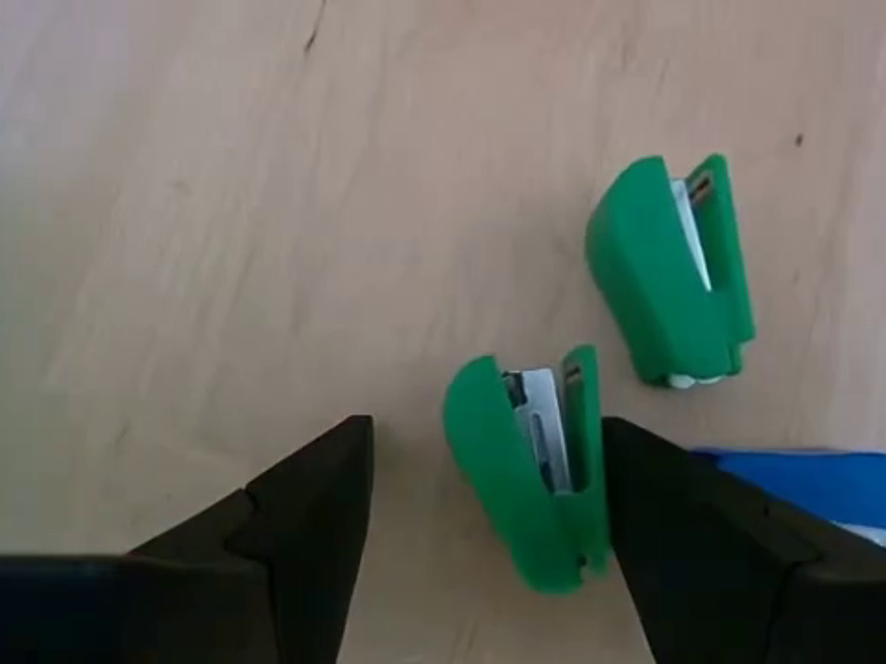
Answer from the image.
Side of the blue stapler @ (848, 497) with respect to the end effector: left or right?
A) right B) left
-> A)
